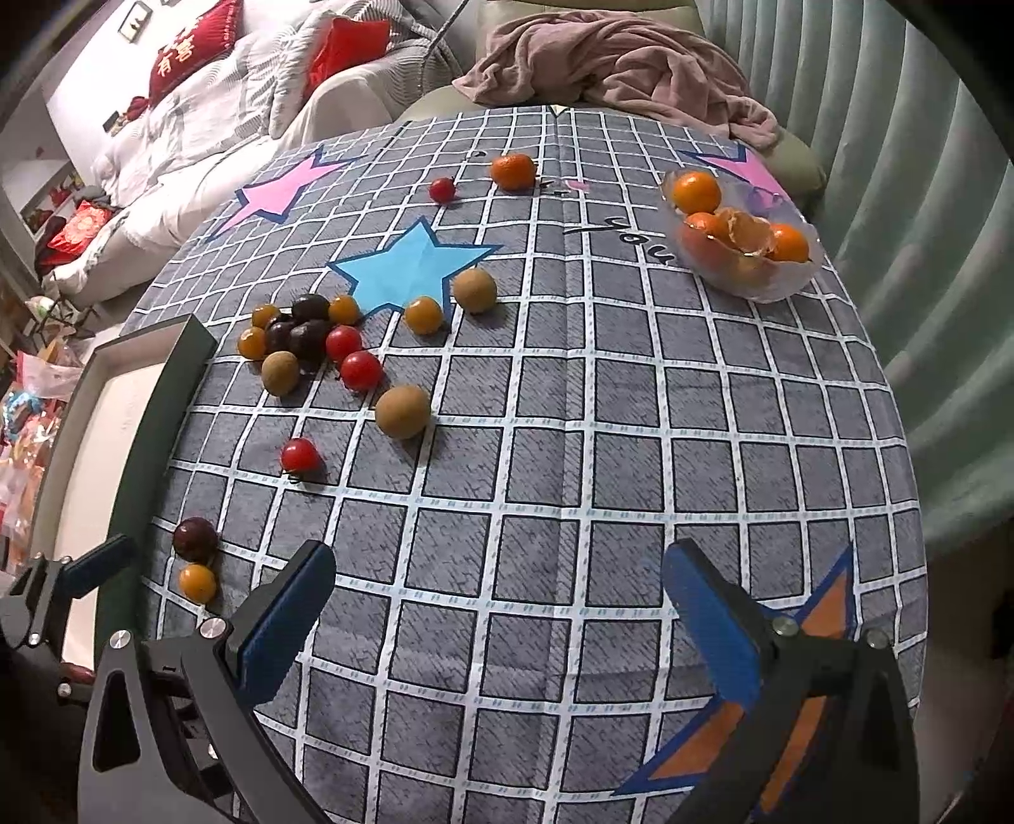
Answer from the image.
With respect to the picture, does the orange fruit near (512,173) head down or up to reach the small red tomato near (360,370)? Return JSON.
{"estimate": "down"}
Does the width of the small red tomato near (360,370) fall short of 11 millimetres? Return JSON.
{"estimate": false}
